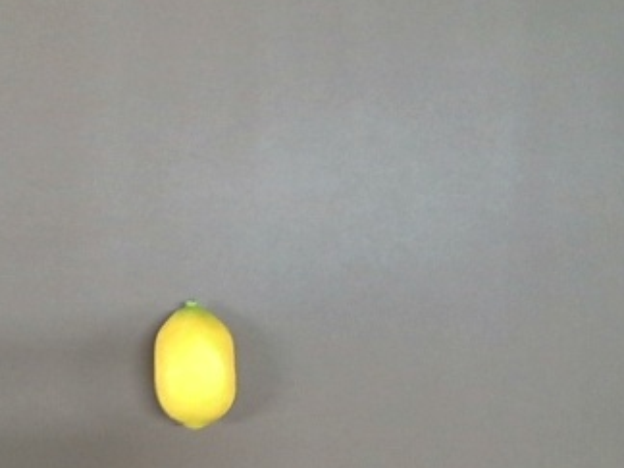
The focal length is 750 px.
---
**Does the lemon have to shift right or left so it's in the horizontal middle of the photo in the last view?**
right

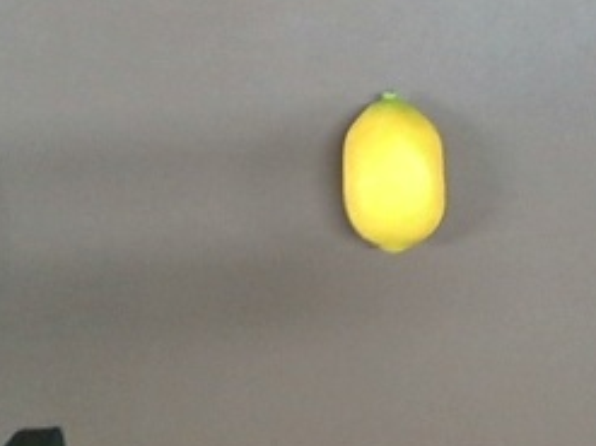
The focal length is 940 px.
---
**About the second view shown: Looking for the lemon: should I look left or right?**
right

